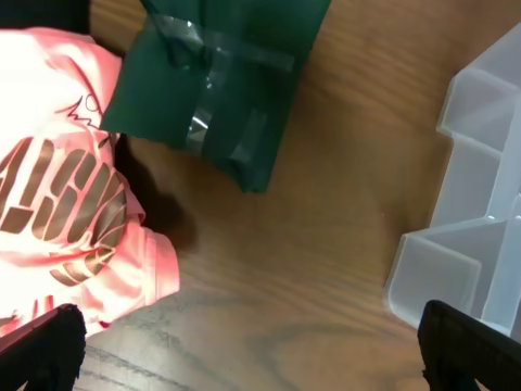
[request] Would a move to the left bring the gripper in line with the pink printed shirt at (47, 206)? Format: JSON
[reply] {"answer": true}
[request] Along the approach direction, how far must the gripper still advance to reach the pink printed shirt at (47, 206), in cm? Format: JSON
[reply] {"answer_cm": 12.3}
